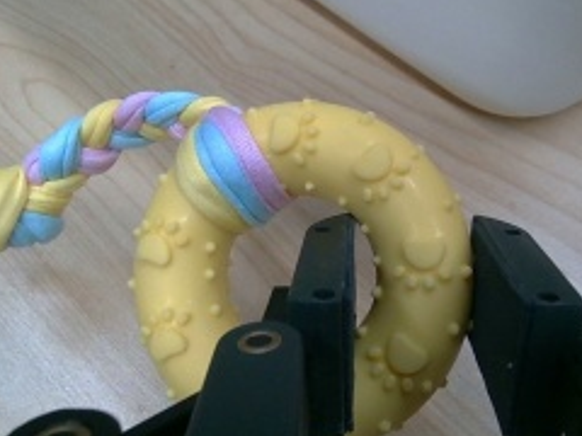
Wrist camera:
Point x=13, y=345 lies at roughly 0.161 m from the camera.
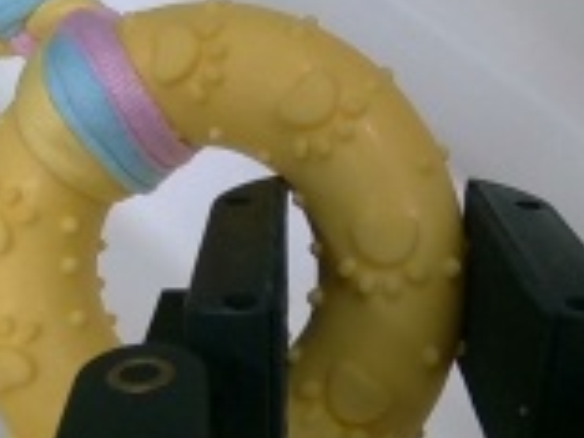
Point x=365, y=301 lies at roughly 0.094 m from the camera.
